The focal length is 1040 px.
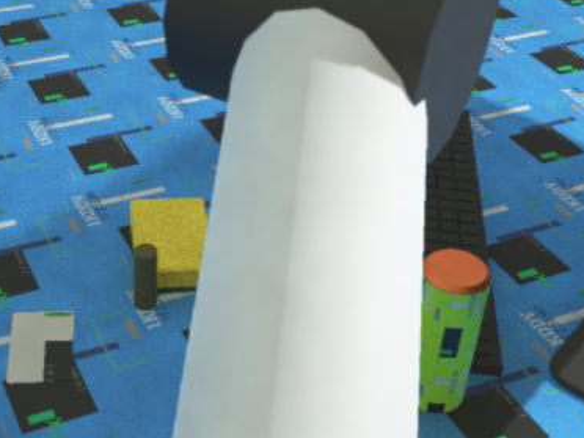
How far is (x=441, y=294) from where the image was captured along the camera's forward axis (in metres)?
0.79

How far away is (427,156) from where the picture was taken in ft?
1.22

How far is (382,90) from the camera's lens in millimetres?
324

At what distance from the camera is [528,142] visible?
4.024 ft

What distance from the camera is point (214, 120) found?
1.21m

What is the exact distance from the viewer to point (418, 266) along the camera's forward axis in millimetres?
309
